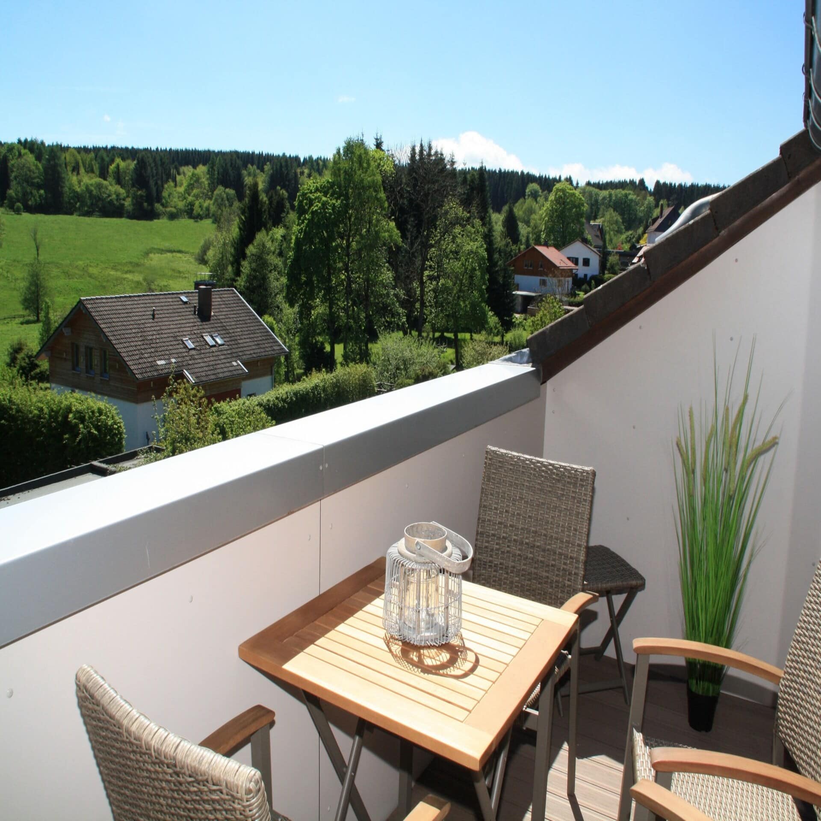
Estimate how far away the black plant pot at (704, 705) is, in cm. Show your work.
Edges: (687, 684), (709, 731)
Physical span ≈ 17.4 cm
Span in pixels = √((709 − 687)² + (731 − 684)²) = 52 px
Focal length ≈ 700 px
Depth = focal length × physical span ÷ span in pixels = 700 × 17.4 ÷ 52 = 234.2 cm
